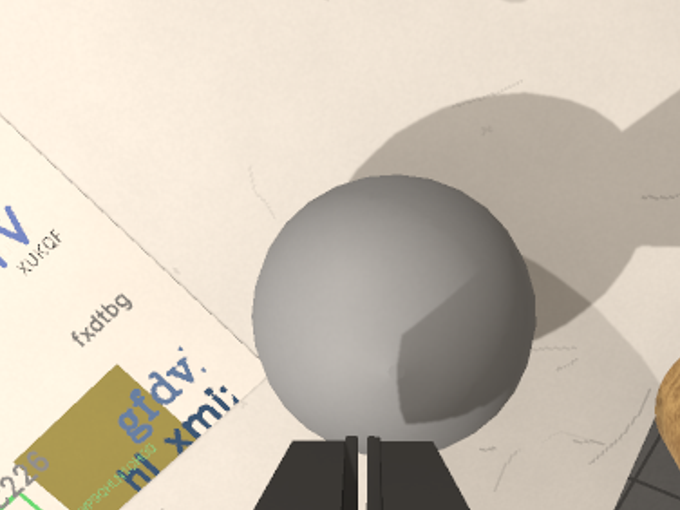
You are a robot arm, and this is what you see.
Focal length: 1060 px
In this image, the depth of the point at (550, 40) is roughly 166 mm.
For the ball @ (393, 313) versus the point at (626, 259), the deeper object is the point at (626, 259).
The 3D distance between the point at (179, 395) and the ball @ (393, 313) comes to 62 mm.
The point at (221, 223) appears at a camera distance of 176 mm.
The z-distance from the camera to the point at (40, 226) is 177 mm.
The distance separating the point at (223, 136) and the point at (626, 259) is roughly 70 mm.
